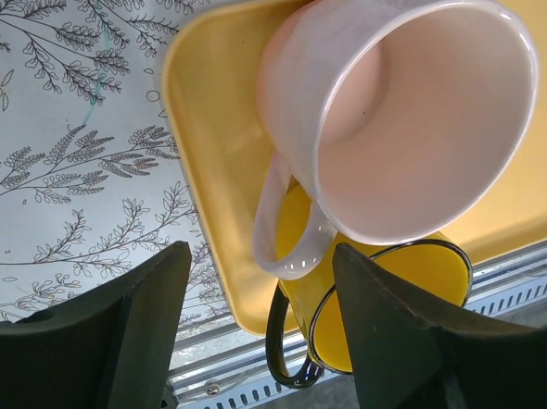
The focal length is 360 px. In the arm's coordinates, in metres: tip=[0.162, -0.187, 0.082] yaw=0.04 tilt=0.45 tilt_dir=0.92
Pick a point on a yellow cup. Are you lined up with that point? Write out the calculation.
Yellow cup: pixel (430, 263)
Where the gripper would land: (226, 178)
Error right in the picture ≈ 0.083 m
Error up in the picture ≈ -0.020 m
Picture right, in the arm's axes = (cos(yaw), sin(yaw)) = (cos(0.04), sin(0.04)) = (0.999, 0.040)
Picture up, in the arm's axes = (-sin(yaw), cos(yaw)) = (-0.040, 0.999)
Move = error right × picture right + error up × picture up = 0.083 × (0.999, 0.040) + (-0.020) × (-0.040, 0.999) = (0.084, -0.017) m
Target = tip + move = (0.162, -0.187) + (0.084, -0.017) = (0.246, -0.204) m
Distance to move = √(0.084² + (-0.017)²) = 0.086 m
Lined up (within 0.02 m)? 0.086 ≥ 0.02, so no
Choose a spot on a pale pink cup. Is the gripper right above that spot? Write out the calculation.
Pale pink cup: pixel (395, 96)
Where the gripper would land: (226, 178)
Error right in the picture ≈ 0.086 m
Error up in the picture ≈ 0.046 m
Picture right, in the arm's axes = (cos(yaw), sin(yaw)) = (cos(0.04), sin(0.04)) = (0.999, 0.040)
Picture up, in the arm's axes = (-sin(yaw), cos(yaw)) = (-0.040, 0.999)
Move = error right × picture right + error up × picture up = 0.086 × (0.999, 0.040) + 0.046 × (-0.040, 0.999) = (0.084, 0.049) m
Target = tip + move = (0.162, -0.187) + (0.084, 0.049) = (0.246, -0.138) m
Distance to move = √(0.084² + 0.049²) = 0.097 m
Lined up (within 0.02 m)? 0.097 ≥ 0.02, so no
